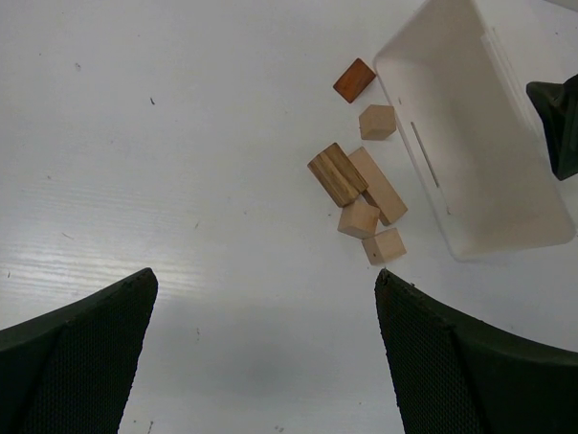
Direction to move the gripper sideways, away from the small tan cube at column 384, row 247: left.
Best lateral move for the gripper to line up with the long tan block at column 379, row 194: right.
